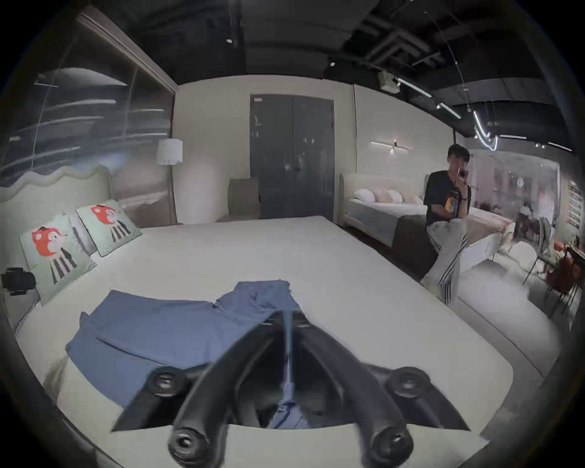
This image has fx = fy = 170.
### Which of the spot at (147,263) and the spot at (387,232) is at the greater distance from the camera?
The spot at (387,232).

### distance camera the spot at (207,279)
About 51.0 cm.

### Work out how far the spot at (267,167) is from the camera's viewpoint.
About 265.3 cm.

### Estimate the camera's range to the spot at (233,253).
About 71.3 cm.

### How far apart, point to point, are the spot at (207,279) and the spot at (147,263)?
About 36.7 cm.

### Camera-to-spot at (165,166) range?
About 210.4 cm.

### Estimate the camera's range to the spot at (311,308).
About 40.1 cm.

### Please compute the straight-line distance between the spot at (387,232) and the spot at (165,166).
About 325.1 cm.

